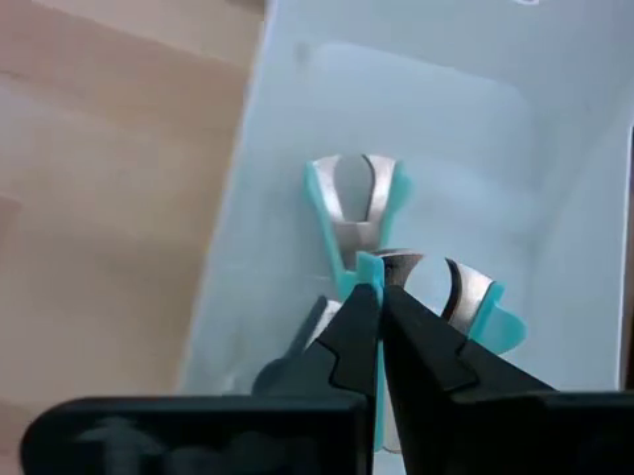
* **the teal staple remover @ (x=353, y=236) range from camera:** 16.9 cm.
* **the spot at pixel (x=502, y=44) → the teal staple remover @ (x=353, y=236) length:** 12.0 cm.
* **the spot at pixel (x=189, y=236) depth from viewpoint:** 19.3 cm.
